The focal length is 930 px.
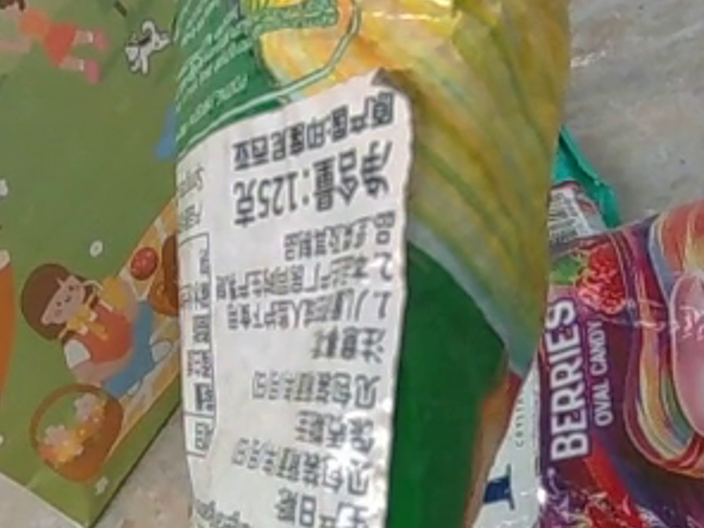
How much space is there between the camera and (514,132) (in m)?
0.063

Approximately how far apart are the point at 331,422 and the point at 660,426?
211 millimetres

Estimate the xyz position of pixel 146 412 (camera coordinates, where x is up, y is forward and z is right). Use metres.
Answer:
(-0.068, 0.420, -0.094)

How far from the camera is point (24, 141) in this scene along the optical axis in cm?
35.6

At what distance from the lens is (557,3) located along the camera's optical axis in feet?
0.218

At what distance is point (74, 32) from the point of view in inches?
14.60

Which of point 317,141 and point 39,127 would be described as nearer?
point 317,141

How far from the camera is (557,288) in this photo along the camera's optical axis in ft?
0.956

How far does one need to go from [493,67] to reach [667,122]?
34.0 centimetres

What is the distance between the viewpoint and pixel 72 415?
0.387 metres

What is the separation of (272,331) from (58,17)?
13.18 inches

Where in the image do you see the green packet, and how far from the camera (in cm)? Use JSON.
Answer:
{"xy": [369, 181], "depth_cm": 5.9}

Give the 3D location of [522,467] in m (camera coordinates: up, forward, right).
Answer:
(-0.058, 0.268, 0.048)

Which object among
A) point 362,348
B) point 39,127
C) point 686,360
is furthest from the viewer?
point 39,127

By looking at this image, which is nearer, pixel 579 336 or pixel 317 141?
pixel 317 141

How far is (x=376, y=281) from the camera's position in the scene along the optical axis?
0.059 meters

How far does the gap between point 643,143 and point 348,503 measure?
0.344 m

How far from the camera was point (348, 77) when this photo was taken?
61mm
